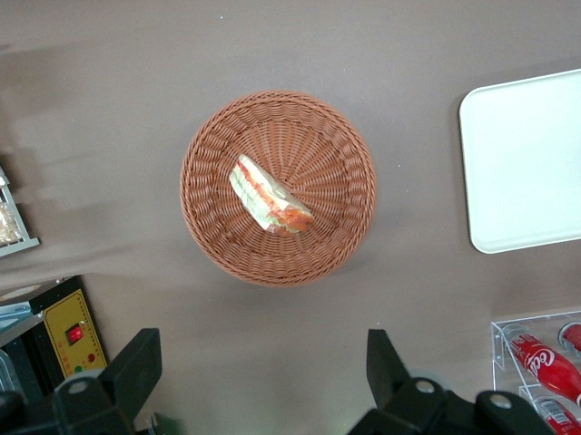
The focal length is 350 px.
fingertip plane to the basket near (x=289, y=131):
0.42 m.
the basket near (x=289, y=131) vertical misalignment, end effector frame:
0.13 m up.
